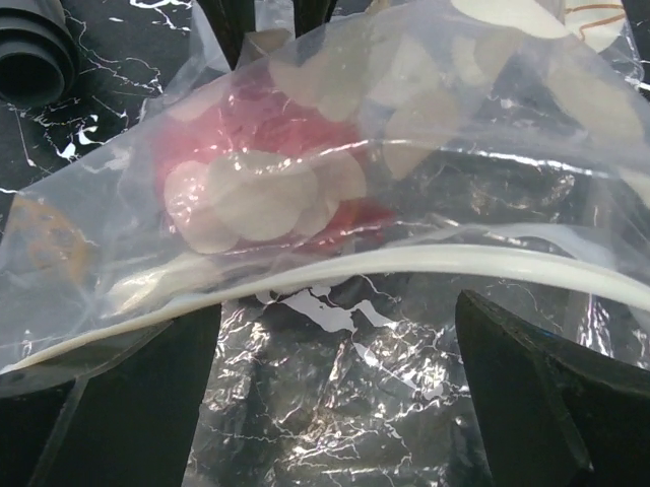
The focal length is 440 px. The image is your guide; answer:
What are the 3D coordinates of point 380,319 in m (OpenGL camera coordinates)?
(0.022, -0.030, -0.173)

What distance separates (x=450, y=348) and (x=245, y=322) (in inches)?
3.19

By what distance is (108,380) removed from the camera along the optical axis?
0.082 metres

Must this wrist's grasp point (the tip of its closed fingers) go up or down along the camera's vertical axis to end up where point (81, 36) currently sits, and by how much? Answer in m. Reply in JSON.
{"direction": "up", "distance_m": 0.150}

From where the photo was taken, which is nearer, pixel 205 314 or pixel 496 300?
pixel 205 314

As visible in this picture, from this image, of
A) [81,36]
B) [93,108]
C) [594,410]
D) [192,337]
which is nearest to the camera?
[594,410]

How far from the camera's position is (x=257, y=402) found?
0.162m

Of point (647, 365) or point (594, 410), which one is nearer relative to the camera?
point (594, 410)

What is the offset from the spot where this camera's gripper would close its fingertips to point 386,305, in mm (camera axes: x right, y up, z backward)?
(20, -6, -26)

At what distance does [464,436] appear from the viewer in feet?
0.488

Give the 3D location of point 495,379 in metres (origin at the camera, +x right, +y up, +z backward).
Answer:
(0.044, -0.036, -0.112)

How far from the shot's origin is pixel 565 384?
0.253 ft

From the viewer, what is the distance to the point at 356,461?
0.149 meters

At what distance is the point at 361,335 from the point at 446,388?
3.7cm

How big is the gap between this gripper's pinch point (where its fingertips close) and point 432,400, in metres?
0.051

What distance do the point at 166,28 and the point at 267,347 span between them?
0.714ft

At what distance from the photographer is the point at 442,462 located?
146 mm

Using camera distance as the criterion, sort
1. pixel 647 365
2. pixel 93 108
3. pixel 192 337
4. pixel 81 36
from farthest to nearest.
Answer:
1. pixel 81 36
2. pixel 93 108
3. pixel 647 365
4. pixel 192 337

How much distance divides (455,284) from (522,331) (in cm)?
7.4

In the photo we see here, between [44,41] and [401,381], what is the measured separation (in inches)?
9.12

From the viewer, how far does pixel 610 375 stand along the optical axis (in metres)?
0.074

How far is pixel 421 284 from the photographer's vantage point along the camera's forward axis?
17.8cm

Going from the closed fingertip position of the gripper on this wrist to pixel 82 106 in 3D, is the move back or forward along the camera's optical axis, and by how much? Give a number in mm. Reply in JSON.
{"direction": "forward", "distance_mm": 101}

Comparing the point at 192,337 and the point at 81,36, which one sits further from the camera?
the point at 81,36

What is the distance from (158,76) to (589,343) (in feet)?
0.835

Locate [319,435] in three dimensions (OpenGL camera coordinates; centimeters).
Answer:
(-0.2, -6.8, -15.4)

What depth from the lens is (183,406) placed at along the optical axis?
119 mm
